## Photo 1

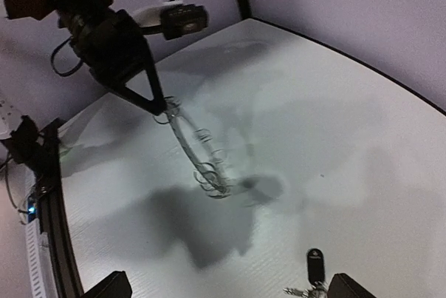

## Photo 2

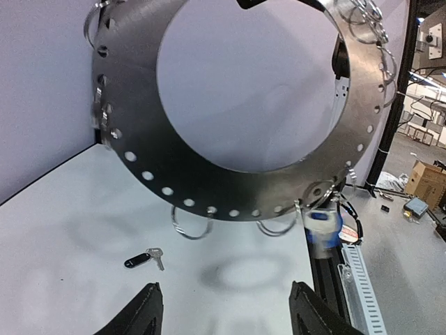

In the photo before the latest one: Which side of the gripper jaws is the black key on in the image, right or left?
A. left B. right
B

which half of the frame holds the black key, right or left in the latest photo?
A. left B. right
A

